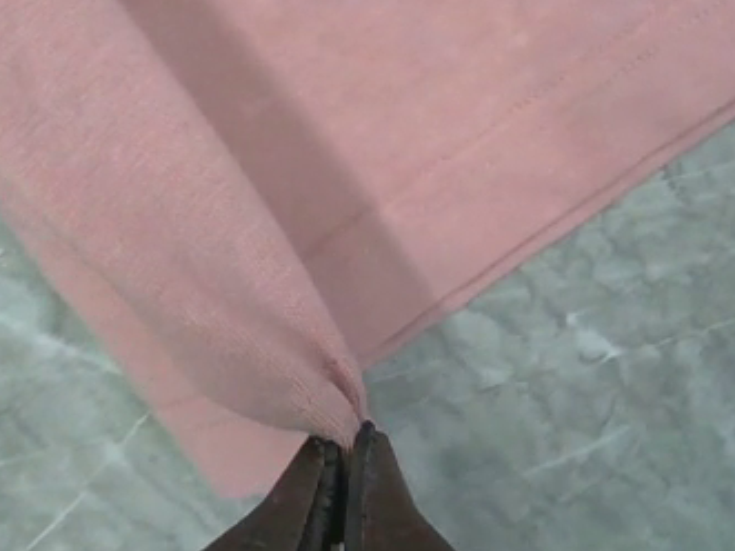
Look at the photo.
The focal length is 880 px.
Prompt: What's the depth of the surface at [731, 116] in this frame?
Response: 0.197 m.

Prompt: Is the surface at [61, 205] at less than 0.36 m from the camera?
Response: Yes.

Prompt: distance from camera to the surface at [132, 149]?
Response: 0.157 m.

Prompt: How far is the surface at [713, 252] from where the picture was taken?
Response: 0.207 m.

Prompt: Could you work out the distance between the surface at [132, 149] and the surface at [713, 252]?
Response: 0.135 m.

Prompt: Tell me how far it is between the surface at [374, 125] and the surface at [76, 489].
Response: 0.108 m.

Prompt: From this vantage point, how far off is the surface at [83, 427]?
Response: 0.197 m.

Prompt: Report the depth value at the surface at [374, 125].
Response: 0.182 m.

